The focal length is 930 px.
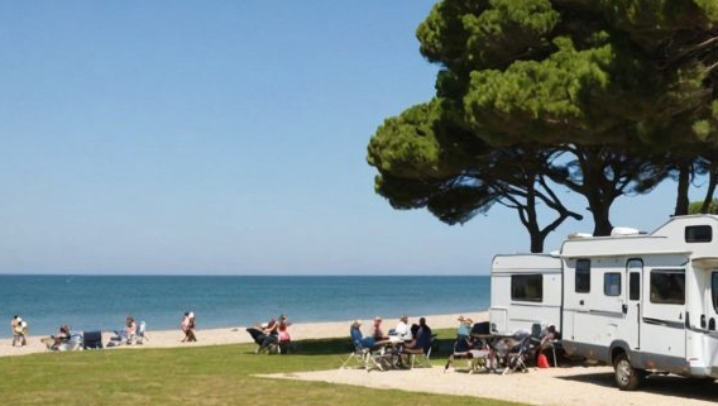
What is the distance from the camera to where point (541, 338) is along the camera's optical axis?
59.2 feet

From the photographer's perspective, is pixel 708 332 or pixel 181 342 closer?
pixel 708 332

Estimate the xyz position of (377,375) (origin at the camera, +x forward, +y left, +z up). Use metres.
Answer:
(16.73, -0.33, -3.08)

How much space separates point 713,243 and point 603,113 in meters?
3.34

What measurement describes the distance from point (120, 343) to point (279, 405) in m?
21.3

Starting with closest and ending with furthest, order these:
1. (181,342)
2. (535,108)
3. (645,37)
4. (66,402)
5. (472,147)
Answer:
(645,37) → (66,402) → (535,108) → (472,147) → (181,342)

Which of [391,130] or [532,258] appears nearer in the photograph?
[532,258]

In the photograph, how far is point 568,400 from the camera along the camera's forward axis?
41.9 feet

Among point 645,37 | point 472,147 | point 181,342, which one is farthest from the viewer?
point 181,342

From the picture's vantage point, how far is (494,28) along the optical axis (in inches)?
827

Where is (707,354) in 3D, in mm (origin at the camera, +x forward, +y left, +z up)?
(12657, -4897, -2135)

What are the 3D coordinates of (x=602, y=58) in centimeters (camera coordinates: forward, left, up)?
(1485, -393, 234)

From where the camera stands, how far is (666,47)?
38.4 feet

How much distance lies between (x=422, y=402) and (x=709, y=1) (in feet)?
21.1

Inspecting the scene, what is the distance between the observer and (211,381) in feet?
51.4

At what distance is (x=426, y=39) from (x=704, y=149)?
8517 millimetres

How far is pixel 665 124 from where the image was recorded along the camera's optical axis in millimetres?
15101

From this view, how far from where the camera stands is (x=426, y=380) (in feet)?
51.7

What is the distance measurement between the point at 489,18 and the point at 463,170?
434 cm

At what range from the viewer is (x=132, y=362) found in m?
20.2

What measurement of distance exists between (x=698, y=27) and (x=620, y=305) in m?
6.30

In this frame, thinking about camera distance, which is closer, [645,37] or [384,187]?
[645,37]

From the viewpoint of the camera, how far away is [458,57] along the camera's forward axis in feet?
78.5
